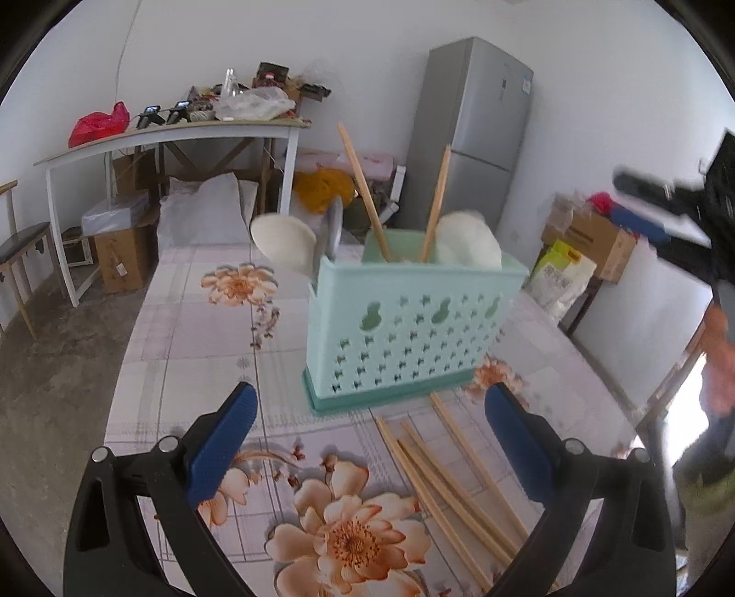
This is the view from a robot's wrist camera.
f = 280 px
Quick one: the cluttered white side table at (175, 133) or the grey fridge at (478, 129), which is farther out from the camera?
The farther one is the grey fridge.
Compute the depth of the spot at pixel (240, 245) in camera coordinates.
445 millimeters, roughly.
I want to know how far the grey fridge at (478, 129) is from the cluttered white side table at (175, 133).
Straight line: 1662 millimeters.
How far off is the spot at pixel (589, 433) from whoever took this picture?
The spot at pixel (589, 433) sits about 245 millimeters away.
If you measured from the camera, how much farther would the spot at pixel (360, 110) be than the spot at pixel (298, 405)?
Roughly 1478 millimeters farther from the camera.
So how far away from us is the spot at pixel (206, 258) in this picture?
392 millimeters, roughly.
